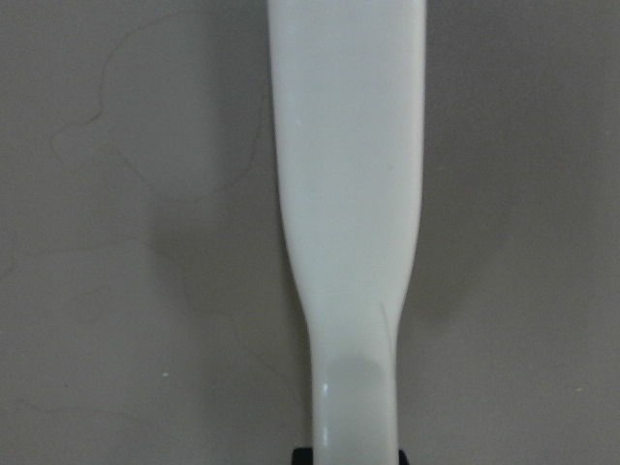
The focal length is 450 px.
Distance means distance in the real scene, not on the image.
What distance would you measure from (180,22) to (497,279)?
0.514 ft

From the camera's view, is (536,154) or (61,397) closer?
(536,154)

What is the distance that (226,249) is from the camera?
18.0cm

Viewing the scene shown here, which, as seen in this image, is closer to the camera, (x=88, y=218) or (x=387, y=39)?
(x=387, y=39)

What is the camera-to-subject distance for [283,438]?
195 mm

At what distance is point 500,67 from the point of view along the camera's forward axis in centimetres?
16.5

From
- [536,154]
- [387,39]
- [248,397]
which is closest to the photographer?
[387,39]

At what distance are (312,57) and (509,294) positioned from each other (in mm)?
120

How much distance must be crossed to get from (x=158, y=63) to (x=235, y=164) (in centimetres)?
4.6

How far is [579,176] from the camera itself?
0.565 feet

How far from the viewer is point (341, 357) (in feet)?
0.499

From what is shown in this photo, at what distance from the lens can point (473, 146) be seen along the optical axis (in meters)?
0.171

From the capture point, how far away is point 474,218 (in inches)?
6.93

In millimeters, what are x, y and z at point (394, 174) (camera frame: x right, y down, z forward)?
(29, -20, 156)

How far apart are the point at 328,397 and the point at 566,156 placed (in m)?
0.126

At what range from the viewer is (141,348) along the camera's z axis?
18.8 centimetres

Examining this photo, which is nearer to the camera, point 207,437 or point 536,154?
point 536,154

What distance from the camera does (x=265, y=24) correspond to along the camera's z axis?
16.3 cm

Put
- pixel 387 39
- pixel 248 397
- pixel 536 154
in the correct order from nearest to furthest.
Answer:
pixel 387 39 < pixel 536 154 < pixel 248 397

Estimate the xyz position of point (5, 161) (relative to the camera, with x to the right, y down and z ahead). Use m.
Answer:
(-0.119, -0.027, 0.174)

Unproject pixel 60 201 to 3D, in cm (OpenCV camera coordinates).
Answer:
(-9.9, -1.2, 17.7)

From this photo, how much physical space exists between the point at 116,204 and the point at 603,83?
0.626ft

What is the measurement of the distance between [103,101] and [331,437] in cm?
14.6
